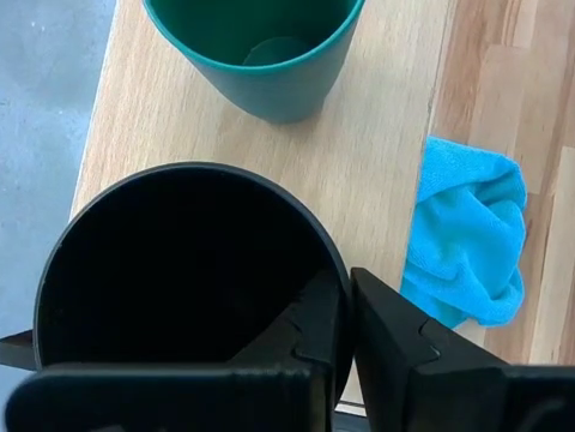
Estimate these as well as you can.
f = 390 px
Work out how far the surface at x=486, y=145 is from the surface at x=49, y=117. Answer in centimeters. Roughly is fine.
It's about 120 cm.
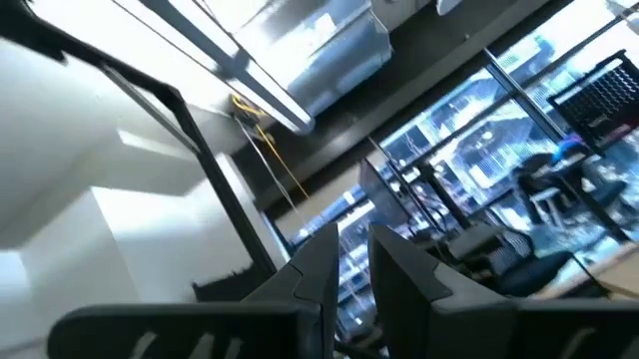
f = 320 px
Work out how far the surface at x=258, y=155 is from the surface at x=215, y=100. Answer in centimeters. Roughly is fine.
It's about 119 cm.
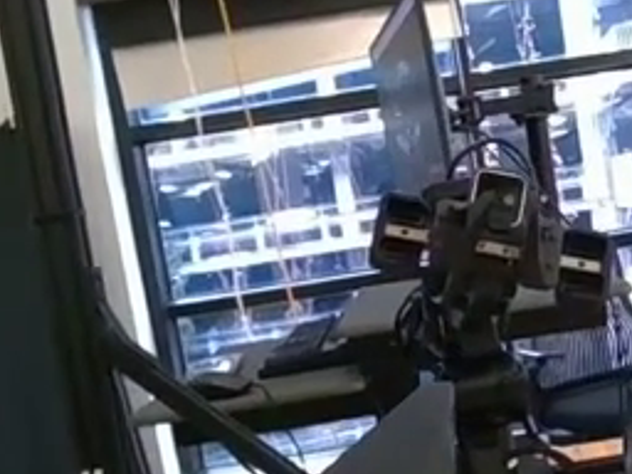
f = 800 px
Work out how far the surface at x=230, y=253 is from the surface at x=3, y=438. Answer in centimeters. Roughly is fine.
It's about 140 cm.
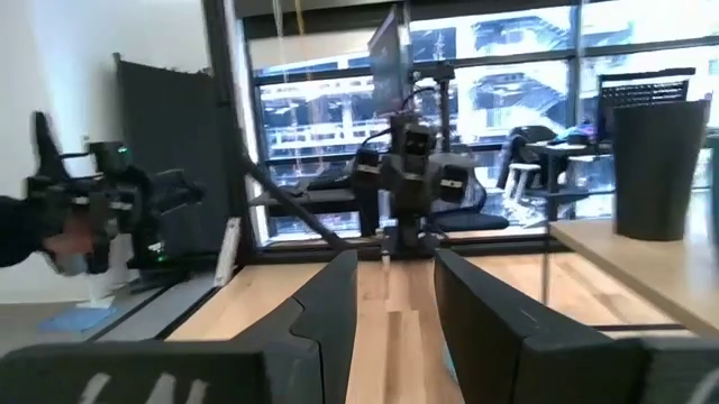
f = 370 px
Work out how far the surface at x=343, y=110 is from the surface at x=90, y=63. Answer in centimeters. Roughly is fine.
It's about 224 cm.
